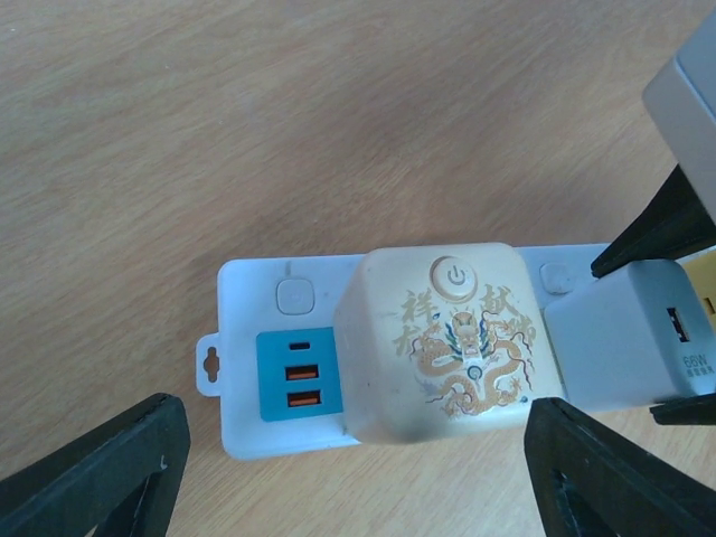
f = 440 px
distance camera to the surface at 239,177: 23.1 centimeters.
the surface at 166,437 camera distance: 8.5 centimeters.
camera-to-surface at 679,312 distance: 15.2 centimeters.
